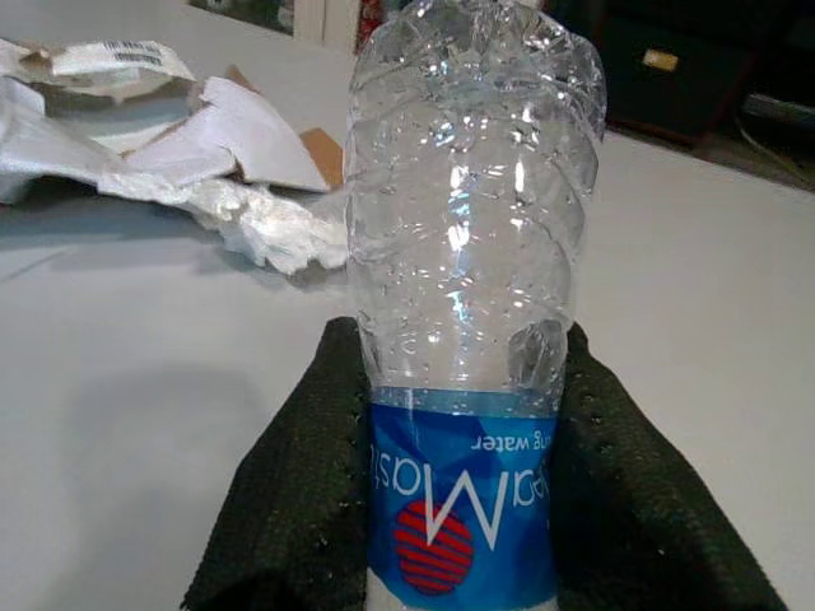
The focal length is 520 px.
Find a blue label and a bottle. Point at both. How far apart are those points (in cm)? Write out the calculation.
Blue label: at (460, 483), depth ≈ 6.4 cm
Bottle: at (476, 120), depth ≈ 8.1 cm
Difference in the image plane ≈ 5.1 cm
Depth difference = 8.1 - 6.4 = 1.7 cm
Total distance = sqrt(difference in the image plane^2 + depth difference^2) = sqrt(5.1^2 + 1.7^2) = 5.4 cm
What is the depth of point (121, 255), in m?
0.224
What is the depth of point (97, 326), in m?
0.189
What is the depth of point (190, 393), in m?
0.173
